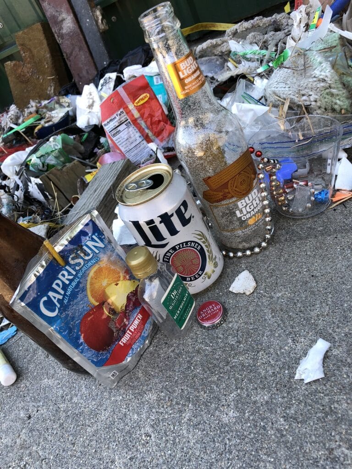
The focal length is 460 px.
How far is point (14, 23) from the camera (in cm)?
115.5
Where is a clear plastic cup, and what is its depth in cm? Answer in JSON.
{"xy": [301, 161], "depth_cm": 49.8}
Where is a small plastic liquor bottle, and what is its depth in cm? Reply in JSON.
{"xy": [161, 292], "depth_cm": 42.0}
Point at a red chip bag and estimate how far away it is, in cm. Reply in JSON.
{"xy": [135, 120], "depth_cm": 69.3}
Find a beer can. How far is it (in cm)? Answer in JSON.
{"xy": [169, 223], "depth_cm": 40.9}
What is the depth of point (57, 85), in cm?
109.6
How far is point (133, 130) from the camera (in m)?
0.696
